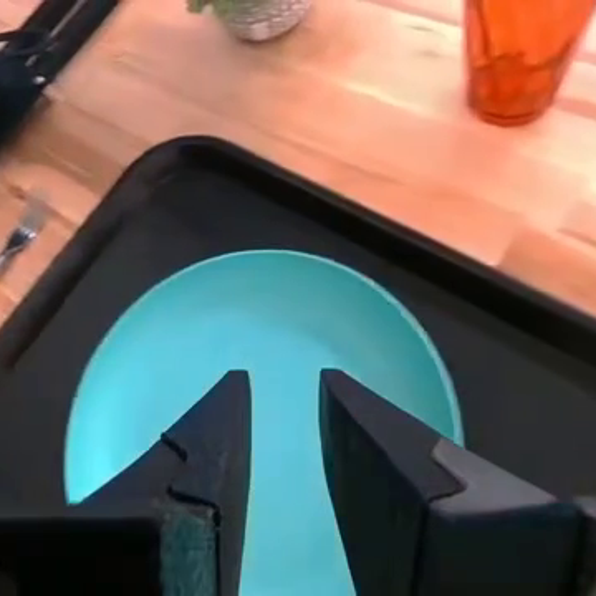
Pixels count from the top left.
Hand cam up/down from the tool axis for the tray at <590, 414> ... down
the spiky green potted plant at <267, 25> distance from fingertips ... 44.1 centimeters
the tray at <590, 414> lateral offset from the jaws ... right by 19.6 centimeters
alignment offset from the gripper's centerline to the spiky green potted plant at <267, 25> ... right by 1.3 centimeters; up by 11.5 centimeters
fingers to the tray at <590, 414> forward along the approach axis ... 17.6 centimeters
